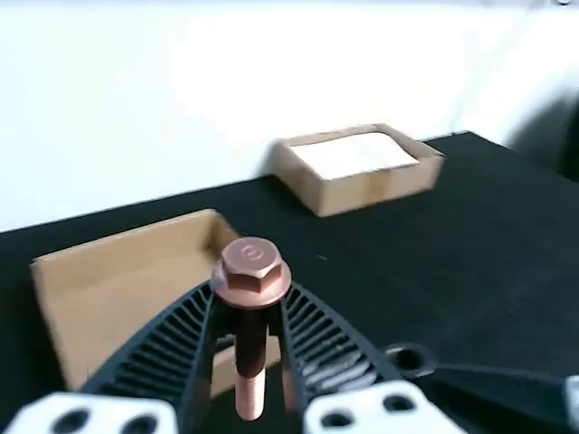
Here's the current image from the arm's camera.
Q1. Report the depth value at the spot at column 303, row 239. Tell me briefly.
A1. That's 44.2 cm.

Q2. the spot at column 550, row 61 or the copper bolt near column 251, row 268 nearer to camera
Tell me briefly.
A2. The copper bolt near column 251, row 268 is closer to the camera.

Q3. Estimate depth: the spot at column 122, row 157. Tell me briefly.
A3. I'd estimate 42.1 cm.

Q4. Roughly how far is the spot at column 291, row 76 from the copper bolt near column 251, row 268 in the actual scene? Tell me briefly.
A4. About 40.6 cm apart.

